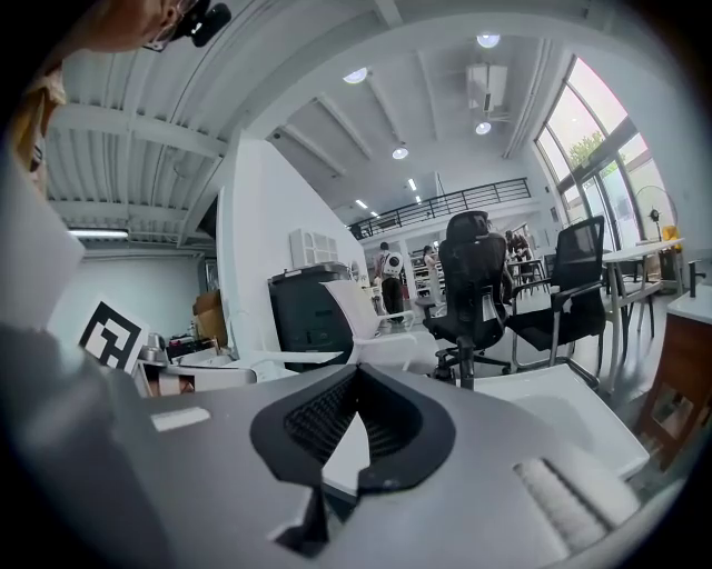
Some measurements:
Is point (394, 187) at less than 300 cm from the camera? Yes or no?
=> No.
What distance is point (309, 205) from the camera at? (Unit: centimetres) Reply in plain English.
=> Seen from the camera, point (309, 205) lies at a depth of 318.6 cm.
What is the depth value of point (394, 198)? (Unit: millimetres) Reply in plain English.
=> Measured from the camera, point (394, 198) is 6079 mm away.
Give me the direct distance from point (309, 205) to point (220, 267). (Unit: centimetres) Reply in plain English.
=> The Euclidean distance from point (309, 205) to point (220, 267) measures 219.2 cm.
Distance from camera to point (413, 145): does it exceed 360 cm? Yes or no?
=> Yes.
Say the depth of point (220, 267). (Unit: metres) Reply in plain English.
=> Measured from the camera, point (220, 267) is 1.625 m away.
